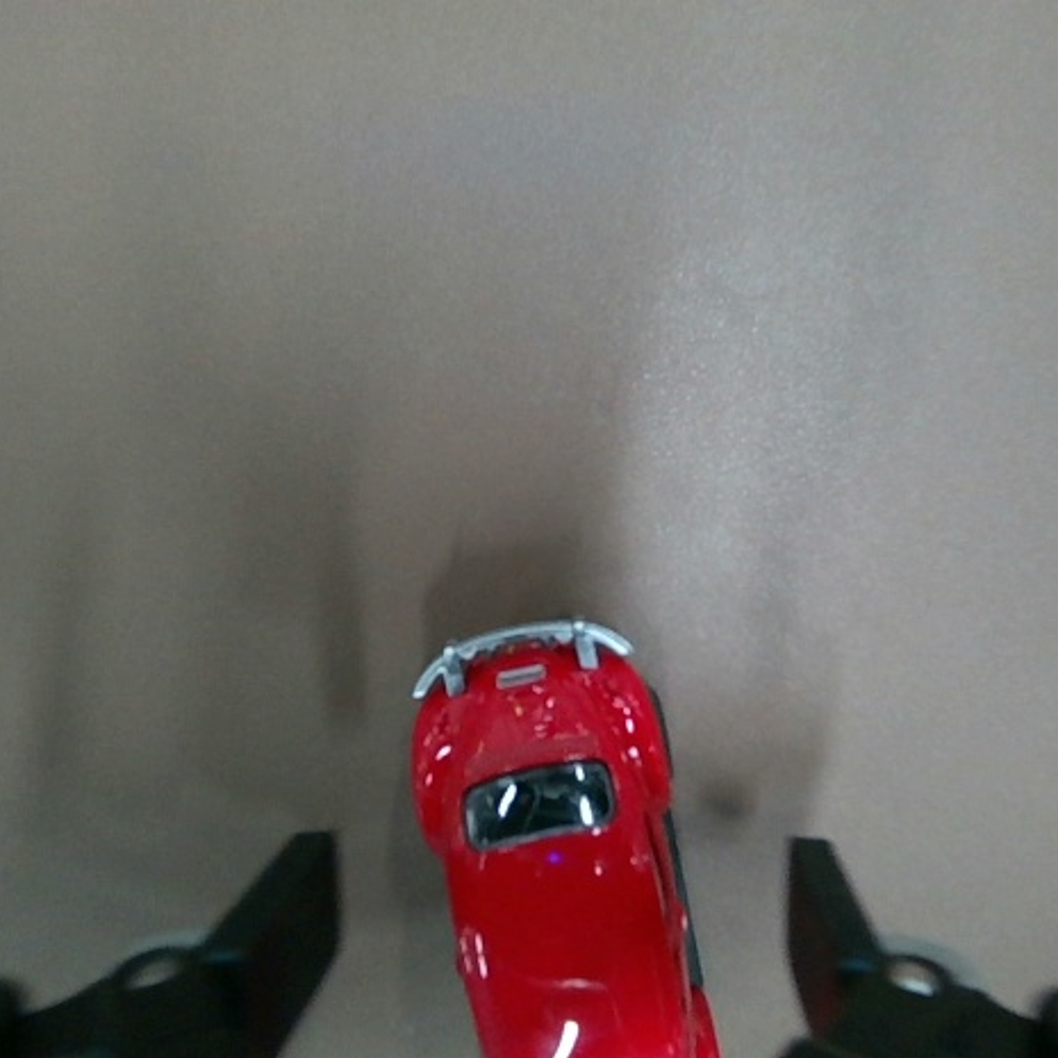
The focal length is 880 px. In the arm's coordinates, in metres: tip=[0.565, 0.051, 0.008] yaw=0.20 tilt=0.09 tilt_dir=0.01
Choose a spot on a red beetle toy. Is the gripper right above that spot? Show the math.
Red beetle toy: pixel (565, 877)
Spot straight below the gripper: (570, 870)
Offset right in the picture ≈ -0.002 m
Offset up in the picture ≈ 0.013 m
Picture right, in the arm's axes = (cos(yaw), sin(yaw)) = (cos(0.20), sin(0.20)) = (0.980, 0.199)
Picture up, in the arm's axes = (-sin(yaw), cos(yaw)) = (-0.199, 0.980)
Move = offset right * picture right + offset up * picture up = -0.002 * (0.980, 0.199) + 0.013 * (-0.199, 0.980) = (-0.005, 0.012) m
Goal = tip + move = (0.565, 0.051) + (-0.005, 0.012) = (0.560, 0.063) m
Length of the move = sqrt((-0.005)^2 + 0.012^2) = 0.013 m
Lined up (within 0.02 m)? 0.013 < 0.02, so yes
